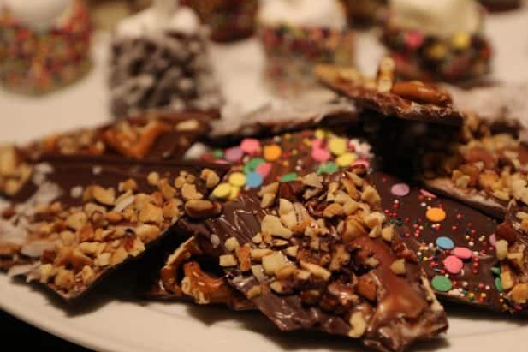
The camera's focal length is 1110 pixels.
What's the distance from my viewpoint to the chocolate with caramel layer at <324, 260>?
29.9 centimetres.
